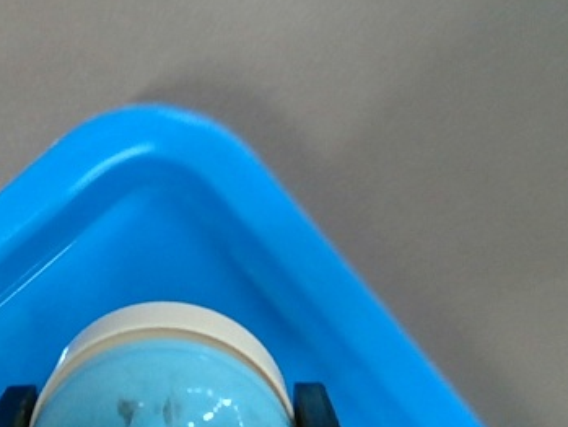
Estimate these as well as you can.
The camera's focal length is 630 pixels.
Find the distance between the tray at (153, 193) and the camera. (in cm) 19.3
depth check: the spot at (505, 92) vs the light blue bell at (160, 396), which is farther spot at (505, 92)
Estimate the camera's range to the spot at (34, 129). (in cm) 19.0
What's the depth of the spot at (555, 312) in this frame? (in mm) 223
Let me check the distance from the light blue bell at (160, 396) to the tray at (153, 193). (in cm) 8.8
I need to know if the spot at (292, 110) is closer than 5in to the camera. no
